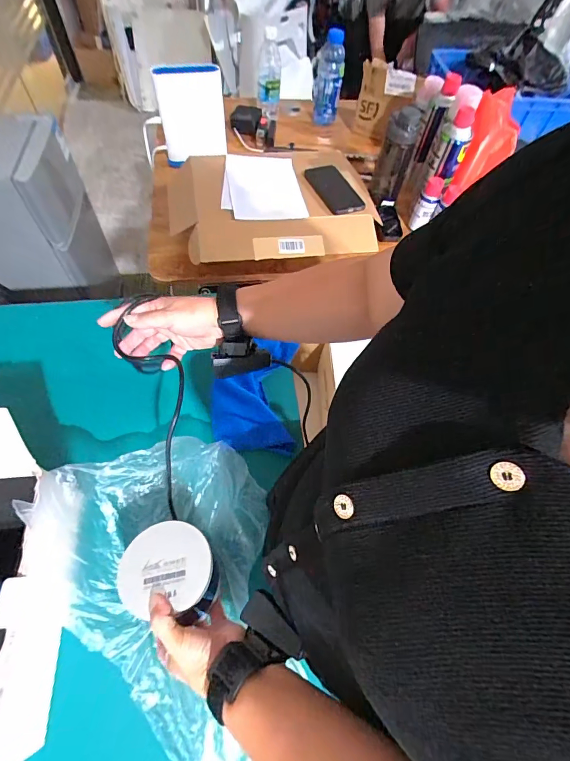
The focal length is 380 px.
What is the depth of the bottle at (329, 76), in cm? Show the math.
Edge pixels: (336, 27), (322, 125)
Actual size ≈ 25.9 cm
Apparent size = √((336 − 322)² + (125 − 27)²) = 99 px
Distance = focal length × actual size ÷ apparent size = 380 × 25.9 ÷ 99 = 99.4 cm
